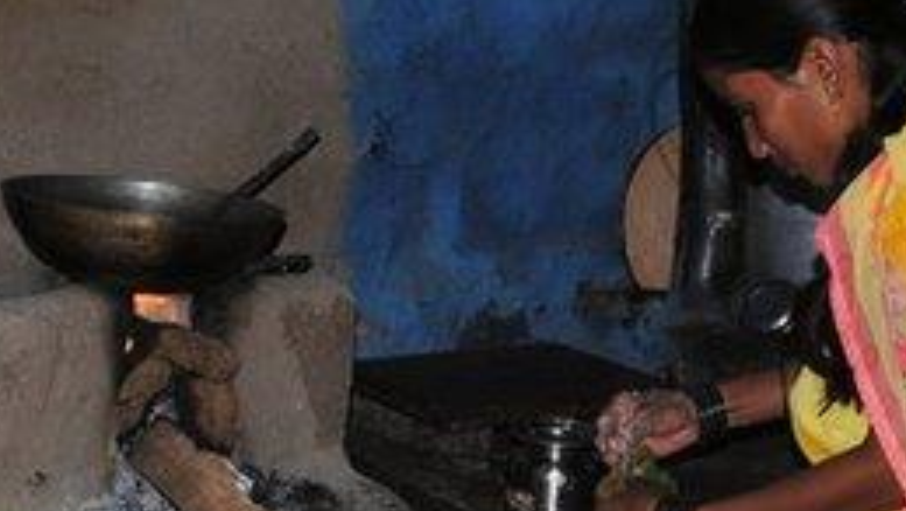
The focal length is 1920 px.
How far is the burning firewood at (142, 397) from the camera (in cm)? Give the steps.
Opposite edges: (168, 361), (115, 427)
Real span ~ 18.6 cm
Apparent span = sqrt((168 - 115)**2 + (427 - 361)**2) = 85 px
Distance from the camera = focal length * real span / apparent span = 1920 * 18.6 / 85 = 420.1 cm
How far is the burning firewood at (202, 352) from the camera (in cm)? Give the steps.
Opposite edges: (156, 340), (239, 367)
Real span ~ 19.3 cm
Apparent span = sqrt((239 - 156)**2 + (367 - 340)**2) = 87 px
Distance from the camera = focal length * real span / apparent span = 1920 * 19.3 / 87 = 425.9 cm
